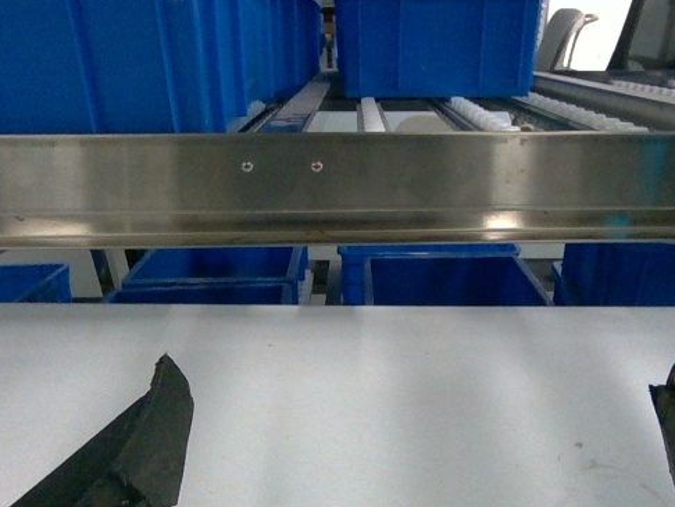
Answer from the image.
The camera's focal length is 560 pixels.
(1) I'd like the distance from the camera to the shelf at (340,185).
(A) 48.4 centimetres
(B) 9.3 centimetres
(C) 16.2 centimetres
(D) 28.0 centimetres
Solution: A
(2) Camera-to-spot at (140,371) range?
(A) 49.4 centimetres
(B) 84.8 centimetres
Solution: A
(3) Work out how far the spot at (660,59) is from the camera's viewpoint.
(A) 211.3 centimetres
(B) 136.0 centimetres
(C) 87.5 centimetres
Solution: A
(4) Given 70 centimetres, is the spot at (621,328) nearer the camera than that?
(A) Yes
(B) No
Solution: A
